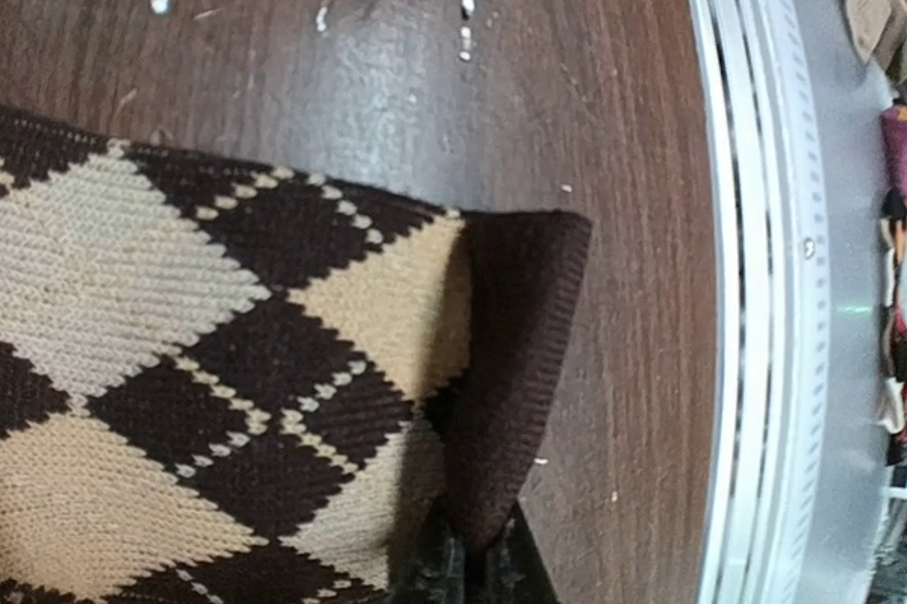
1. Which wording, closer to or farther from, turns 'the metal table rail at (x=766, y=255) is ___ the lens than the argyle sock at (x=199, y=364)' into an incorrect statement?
closer to
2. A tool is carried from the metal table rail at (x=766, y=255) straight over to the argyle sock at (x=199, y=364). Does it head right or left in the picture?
left
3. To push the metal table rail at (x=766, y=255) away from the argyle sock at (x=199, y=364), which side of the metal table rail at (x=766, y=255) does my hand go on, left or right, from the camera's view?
left
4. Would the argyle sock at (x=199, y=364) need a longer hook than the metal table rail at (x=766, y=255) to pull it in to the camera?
no
